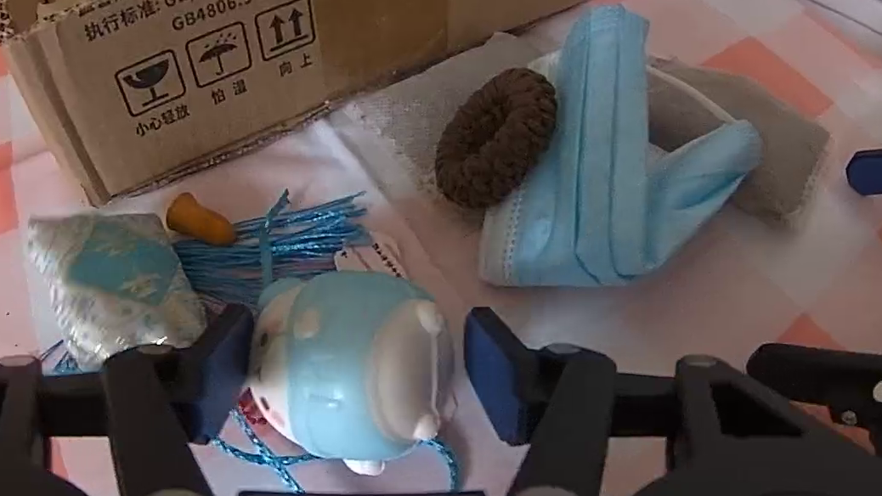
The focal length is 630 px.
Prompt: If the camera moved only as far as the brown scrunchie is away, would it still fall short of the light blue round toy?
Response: No

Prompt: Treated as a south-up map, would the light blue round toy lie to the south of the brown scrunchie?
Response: No

